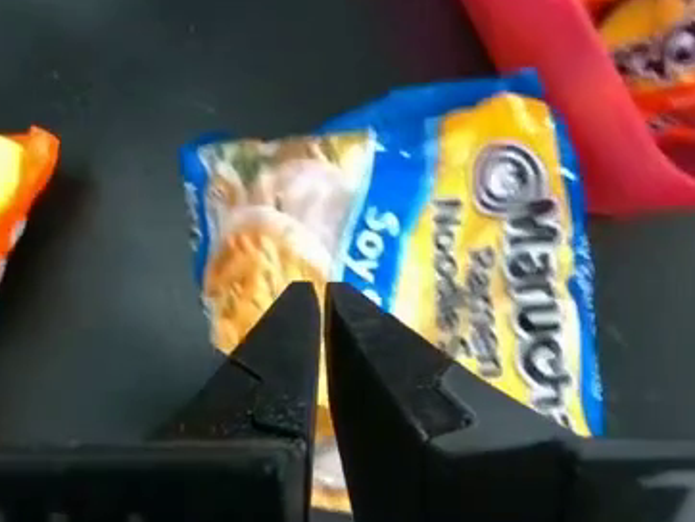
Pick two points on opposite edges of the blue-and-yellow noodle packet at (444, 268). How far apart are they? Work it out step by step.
Physical size ~ 10.9 cm
Endpoints: (202, 301), (588, 249)
Apparent size = sqrt((588 - 202)**2 + (301 - 249)**2) = 389 px
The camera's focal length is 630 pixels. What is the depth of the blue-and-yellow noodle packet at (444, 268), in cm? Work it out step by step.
Depth = focal length * physical size / apparent size = 630 * 10.9 / 389 = 17.7 cm
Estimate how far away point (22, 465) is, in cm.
3.5
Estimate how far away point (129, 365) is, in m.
0.203
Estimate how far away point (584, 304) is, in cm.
17.0
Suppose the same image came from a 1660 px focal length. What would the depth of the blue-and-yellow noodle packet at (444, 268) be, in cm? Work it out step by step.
Depth = focal length * physical size / apparent size = 1660 * 10.9 / 389 = 46.5 cm
